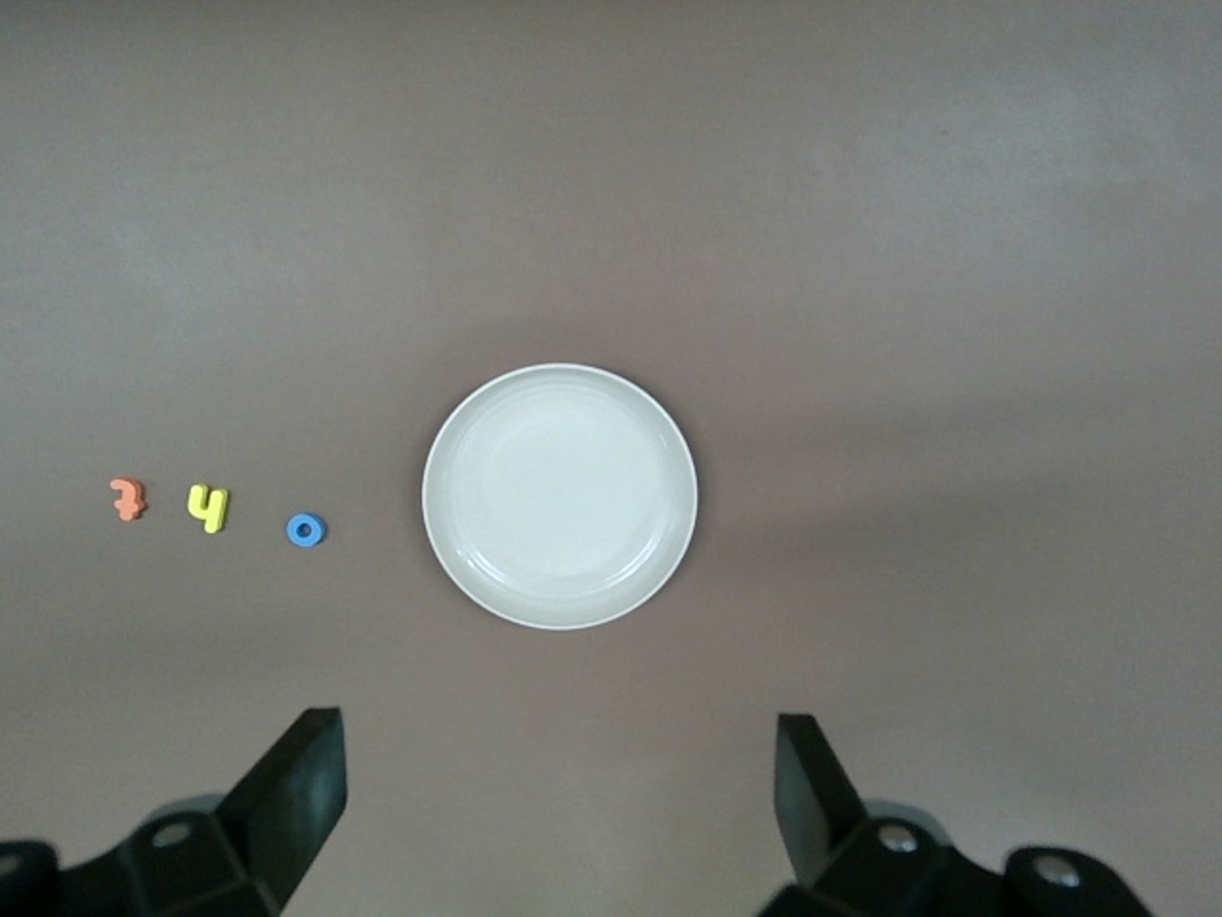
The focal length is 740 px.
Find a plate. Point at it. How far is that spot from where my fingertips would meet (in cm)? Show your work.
Where the fingertips would meet: at (567, 730), depth: about 16.4 cm
Plate: at (558, 501), depth: about 55.6 cm
Forward = object depth - fingertip depth = 55.6 - 16.4 = 39.2 cm
Right of the fingertips: about -3.2 cm
Down from the fingertips: about -3.0 cm
Straight-line distance = sqrt(forward^2 + right^2 + down^2) = sqrt(39.2^2 + (-3.2)^2 + (-3.0)^2) = 39.4 cm
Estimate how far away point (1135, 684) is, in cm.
61.2
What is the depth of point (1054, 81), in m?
0.521
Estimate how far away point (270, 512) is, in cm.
55.0
